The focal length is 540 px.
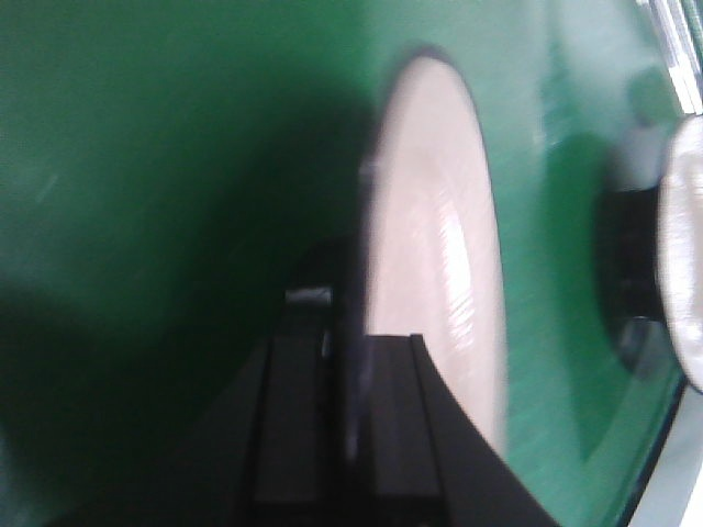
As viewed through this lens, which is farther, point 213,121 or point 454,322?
point 454,322

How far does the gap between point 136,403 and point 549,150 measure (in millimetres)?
291

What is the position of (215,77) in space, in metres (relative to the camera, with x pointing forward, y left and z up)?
(0.179, 0.041, 0.054)

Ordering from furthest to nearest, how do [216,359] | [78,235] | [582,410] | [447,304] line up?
[582,410], [447,304], [216,359], [78,235]

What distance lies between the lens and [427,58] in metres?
0.260

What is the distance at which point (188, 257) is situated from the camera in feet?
0.553

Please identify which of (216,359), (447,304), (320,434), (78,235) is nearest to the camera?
(320,434)

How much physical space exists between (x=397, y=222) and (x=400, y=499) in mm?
125

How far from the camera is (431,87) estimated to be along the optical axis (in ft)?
0.599

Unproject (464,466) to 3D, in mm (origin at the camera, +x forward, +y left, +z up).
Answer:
(74, -17, -31)

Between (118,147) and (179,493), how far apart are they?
0.118m

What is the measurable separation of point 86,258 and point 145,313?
0.023m

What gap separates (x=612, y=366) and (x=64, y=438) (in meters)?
0.407

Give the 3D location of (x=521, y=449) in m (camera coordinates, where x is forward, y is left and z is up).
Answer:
(0.315, -0.104, -0.122)

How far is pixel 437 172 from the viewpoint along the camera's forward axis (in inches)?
8.16

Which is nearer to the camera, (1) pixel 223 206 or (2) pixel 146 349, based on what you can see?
(2) pixel 146 349

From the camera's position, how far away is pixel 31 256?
137 mm

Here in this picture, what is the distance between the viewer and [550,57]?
1.161 feet

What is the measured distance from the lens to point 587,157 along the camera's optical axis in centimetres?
38.5

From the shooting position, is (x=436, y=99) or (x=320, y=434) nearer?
(x=320, y=434)

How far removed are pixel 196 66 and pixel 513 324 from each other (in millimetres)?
229

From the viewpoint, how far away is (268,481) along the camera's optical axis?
7.3 cm

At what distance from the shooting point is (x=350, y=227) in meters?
0.219
